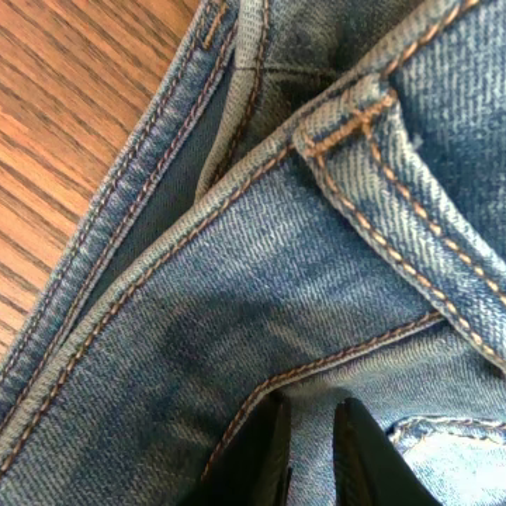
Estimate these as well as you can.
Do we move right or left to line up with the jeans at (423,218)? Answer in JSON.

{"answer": "right"}

